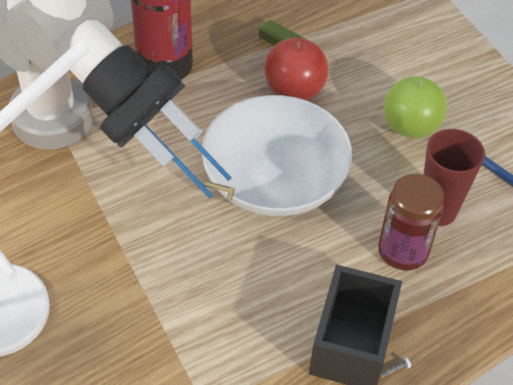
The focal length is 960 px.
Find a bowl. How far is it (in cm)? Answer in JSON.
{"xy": [278, 154], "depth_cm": 121.6}
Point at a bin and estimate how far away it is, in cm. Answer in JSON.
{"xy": [354, 327], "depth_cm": 106.7}
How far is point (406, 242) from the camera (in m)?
1.069
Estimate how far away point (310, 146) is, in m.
1.217
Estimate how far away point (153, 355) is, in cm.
104.2
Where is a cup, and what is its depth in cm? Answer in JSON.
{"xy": [454, 157], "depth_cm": 113.1}
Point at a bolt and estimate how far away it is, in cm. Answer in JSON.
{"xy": [397, 366], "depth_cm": 103.4}
